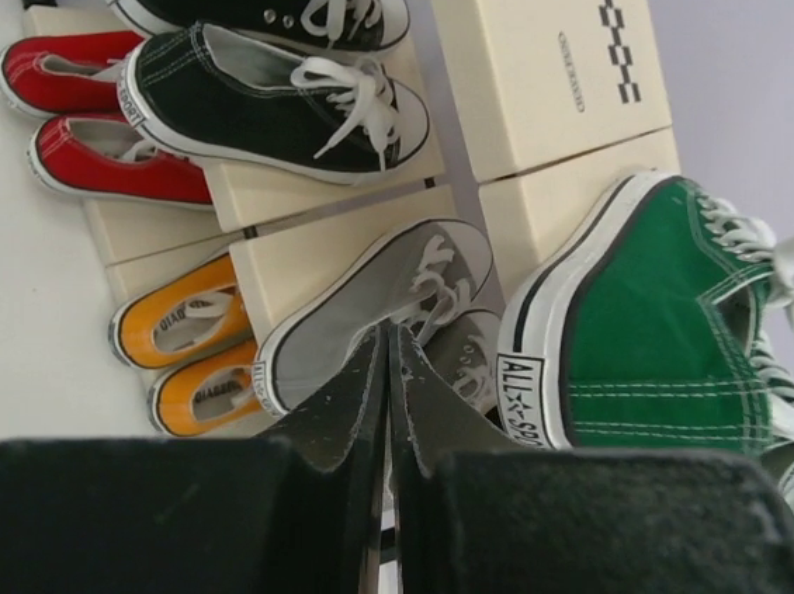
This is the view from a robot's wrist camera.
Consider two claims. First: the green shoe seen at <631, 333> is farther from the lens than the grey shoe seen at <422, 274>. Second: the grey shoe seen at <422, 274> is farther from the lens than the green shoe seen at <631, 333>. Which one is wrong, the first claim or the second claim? the first claim
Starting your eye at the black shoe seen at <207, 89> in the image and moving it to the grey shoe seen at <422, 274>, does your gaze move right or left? right
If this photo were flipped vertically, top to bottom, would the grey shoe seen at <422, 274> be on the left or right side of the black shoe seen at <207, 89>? right
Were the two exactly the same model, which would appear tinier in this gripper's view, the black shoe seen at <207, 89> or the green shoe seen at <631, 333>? the black shoe
